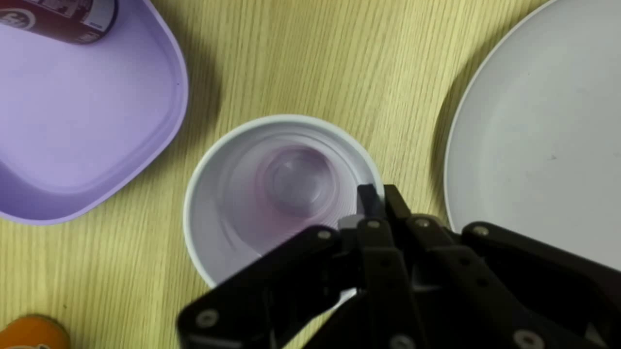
How far back from the lens is pixel (196, 237) (mm)? Reply in plain English.
The camera is 166 mm from pixel (196, 237).
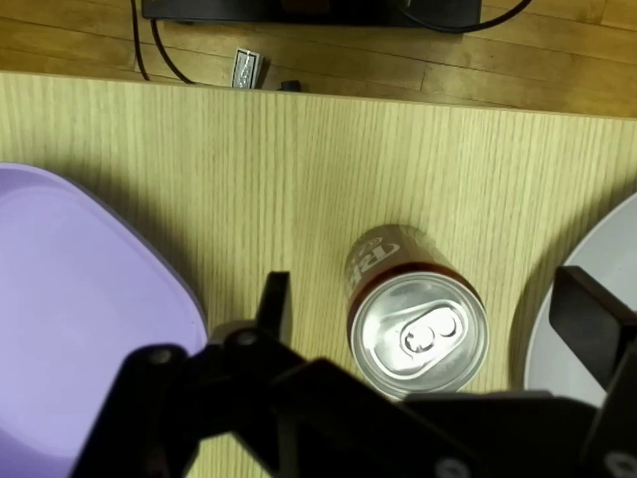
How far back from the lens is pixel (133, 20) (mm)? Reply in plain English.
The camera is 974 mm from pixel (133, 20).
